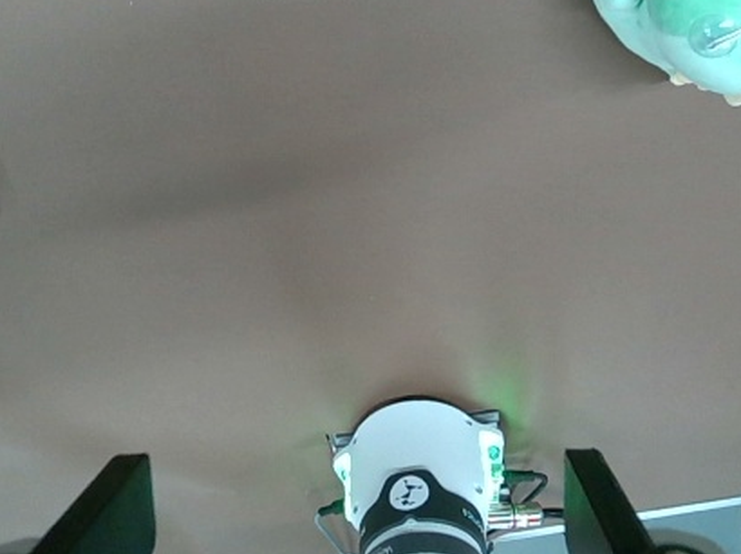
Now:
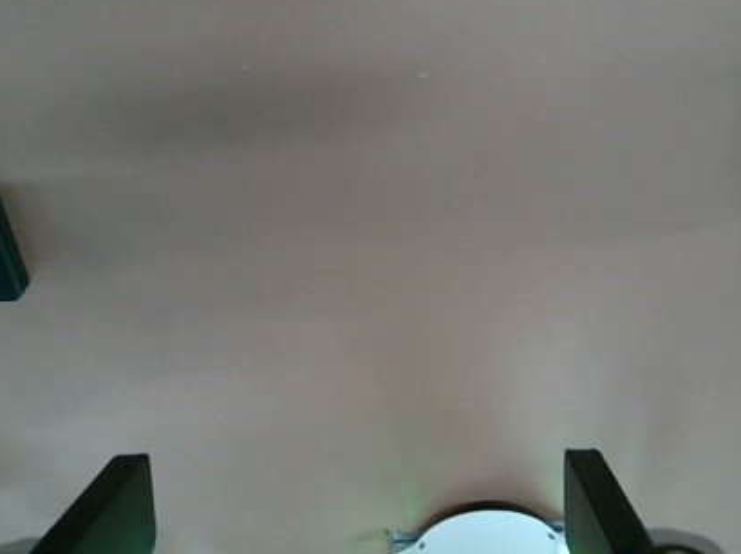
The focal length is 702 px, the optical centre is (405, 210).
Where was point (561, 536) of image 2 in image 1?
[479, 424]
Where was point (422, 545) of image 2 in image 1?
[354, 441]
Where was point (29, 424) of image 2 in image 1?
[3, 348]
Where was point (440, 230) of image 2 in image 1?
[311, 129]
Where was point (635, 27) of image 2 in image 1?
out of view
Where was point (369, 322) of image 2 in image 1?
[269, 222]
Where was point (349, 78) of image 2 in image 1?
[213, 3]
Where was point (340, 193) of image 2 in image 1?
[224, 105]
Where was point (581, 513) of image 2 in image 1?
on the gripper
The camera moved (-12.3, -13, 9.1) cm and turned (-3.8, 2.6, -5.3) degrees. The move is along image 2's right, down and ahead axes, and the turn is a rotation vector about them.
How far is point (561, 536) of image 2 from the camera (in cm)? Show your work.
In image 1: (479, 424)
Lens distortion: small
With the camera's turn undone = (479, 424) rotated by (3.8, -2.6, 5.3) degrees = (428, 378)
Shift in y = 378 - 536 = -158 px
Pixels from centre = 378 - 210 = 168 px
Depth = (focal length · move down - pixels from centre · move ahead) / shift = (702 · (-13) - 168 · 9.1) / (-158) = (-9126 - 1528.8) / (-158) = -10654.8 / (-158) = 67.4 cm
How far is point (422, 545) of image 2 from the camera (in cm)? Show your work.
In image 1: (354, 441)
Lens distortion: small
With the camera's turn undone = (354, 441) rotated by (3.8, -2.6, 5.3) degrees = (304, 384)
Shift in y = 384 - 545 = -161 px
Pixels from centre = 384 - 210 = 174 px
Depth = (focal length · move down - pixels from centre · move ahead) / shift = (702 · (-13) - 174 · 9.1) / (-161) = (-9126 - 1583.4) / (-161) = -10709.4 / (-161) = 66.5 cm
